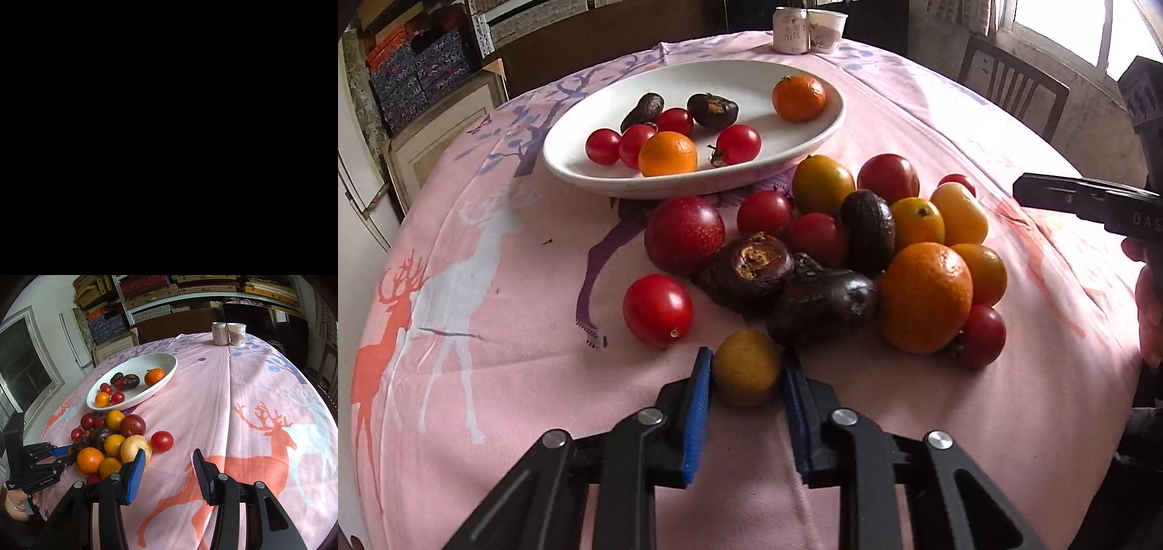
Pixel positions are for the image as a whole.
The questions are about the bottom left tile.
Input: From where the camera stands, is the paper cup at (236,333) or the point at (118,493) closer? Tell me briefly.
Output: Going with the point at (118,493).
Input: Tell me how far into the scene the pink cloth at (243,406) sits, measured from the camera. Roughly is fine. Answer in a sentence.
Output: It's 0.19m away.
Input: What's the 3D distance the pink cloth at (243,406) to the can at (219,333)? Roughly is fine. Tell me briefly.
Output: Somewhere around 0.35m.
Input: Camera-to-can at (219,333) range? Roughly is fine. Answer in a sentence.
Output: Its depth is about 0.37m.
Input: How far off is the point at (267,446) from whoever took this picture? Roughly is fine. Tell me briefly.
Output: 0.14m from the camera.
Input: Check if the point at (105,354) is closer to camera than the point at (116,427).
Output: no
